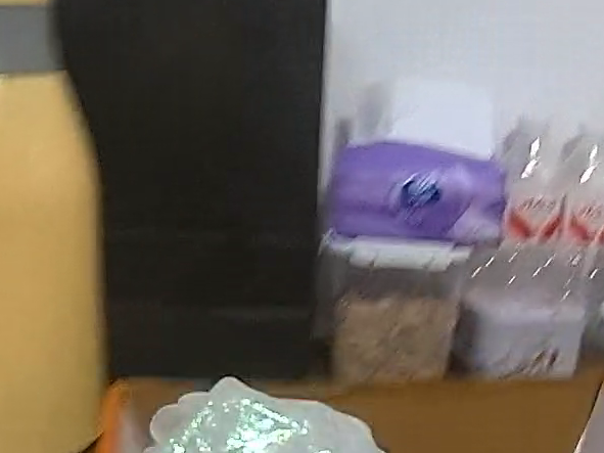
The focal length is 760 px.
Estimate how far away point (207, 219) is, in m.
0.59
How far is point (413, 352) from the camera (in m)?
0.62
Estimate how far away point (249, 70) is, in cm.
55.4
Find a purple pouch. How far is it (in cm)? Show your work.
Position in the image: (391, 189)
Opposite edges: (330, 186), (503, 197)
Span in the image = √((503 − 330)² + (197 − 186)²) = 173 px
Real span ≈ 13.4 cm
Depth = focal length × real span / span in the image = 760 × 13.4 / 173 = 58.9 cm
